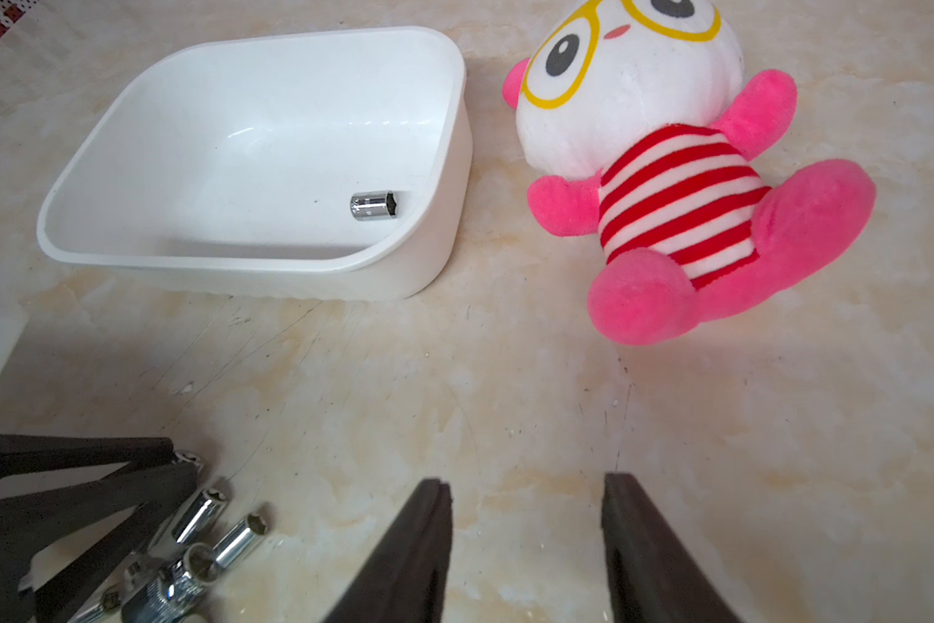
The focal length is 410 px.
Aligning with the pink plush doll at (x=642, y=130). Lateral correction? Vertical correction?
A. right by 5 cm; up by 6 cm
B. right by 5 cm; down by 6 cm
C. left by 5 cm; up by 6 cm
D. left by 5 cm; down by 6 cm
=> A. right by 5 cm; up by 6 cm
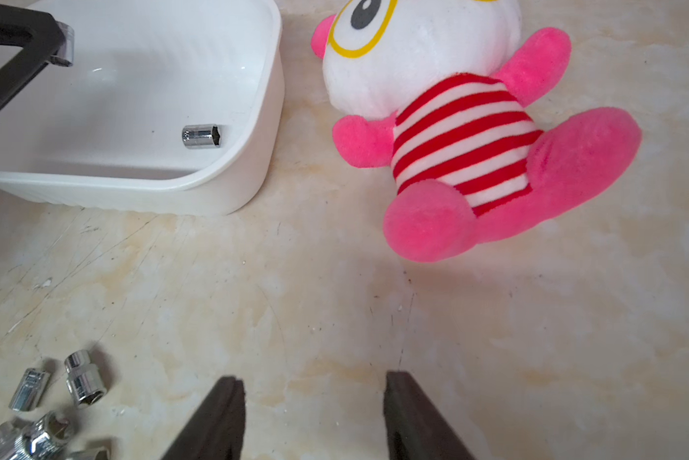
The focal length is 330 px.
Aligning with the pink plush doll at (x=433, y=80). Lateral correction? Vertical correction?
A. left by 6 cm; down by 7 cm
B. right by 6 cm; down by 7 cm
C. right by 6 cm; up by 7 cm
D. left by 6 cm; up by 7 cm
=> C. right by 6 cm; up by 7 cm
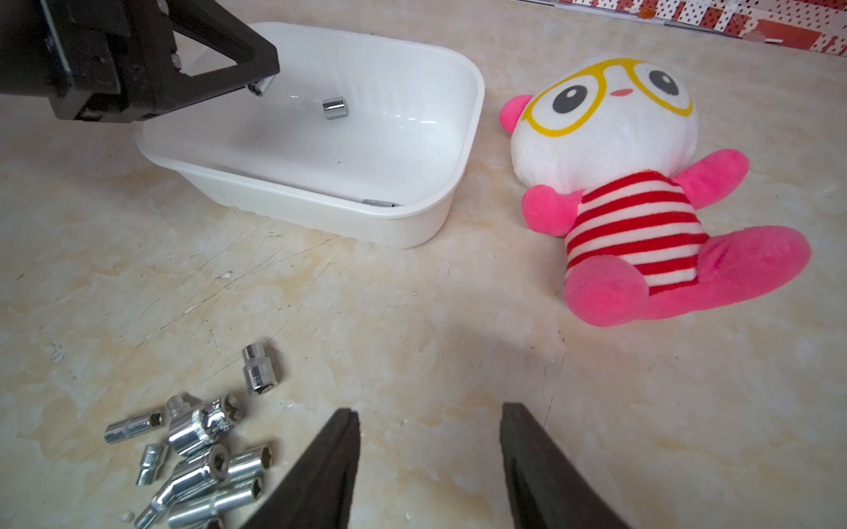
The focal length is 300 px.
Aligning with the white storage box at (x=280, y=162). Lateral correction? Vertical correction?
A. right by 14 cm; down by 4 cm
B. left by 14 cm; down by 4 cm
C. left by 14 cm; up by 4 cm
D. right by 14 cm; up by 4 cm
=> C. left by 14 cm; up by 4 cm
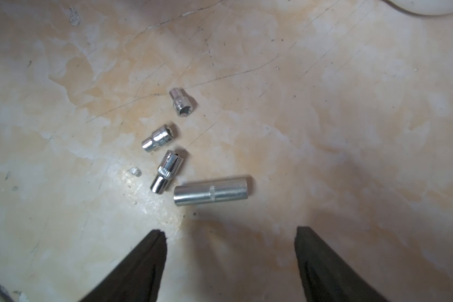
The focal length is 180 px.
Aligning with the short socket at (x=183, y=107). Lateral correction? Vertical correction?
A. left by 3 cm; down by 5 cm
B. left by 3 cm; up by 5 cm
C. right by 3 cm; down by 5 cm
D. right by 3 cm; up by 5 cm
=> B. left by 3 cm; up by 5 cm
